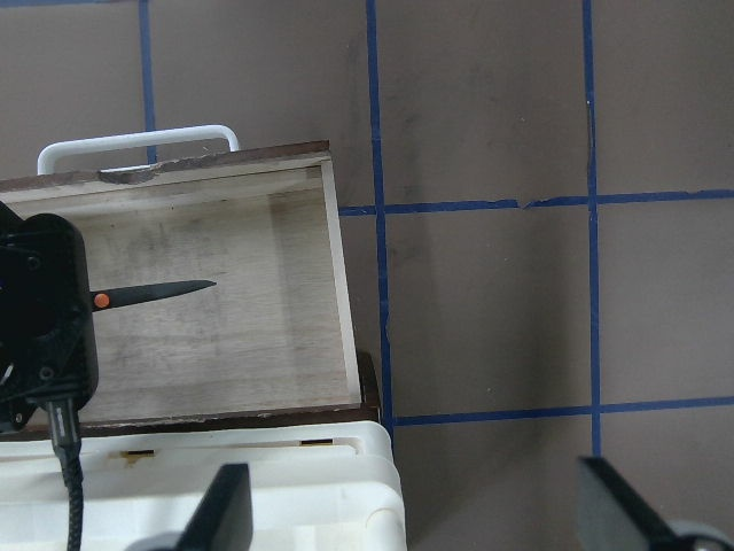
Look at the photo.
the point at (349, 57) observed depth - 22.6 inches
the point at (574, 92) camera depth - 23.1 inches
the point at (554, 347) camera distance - 23.7 inches
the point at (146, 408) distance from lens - 18.3 inches
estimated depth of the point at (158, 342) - 18.3 inches
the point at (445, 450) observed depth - 23.7 inches
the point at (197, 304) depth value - 18.3 inches
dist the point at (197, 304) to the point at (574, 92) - 17.9 inches
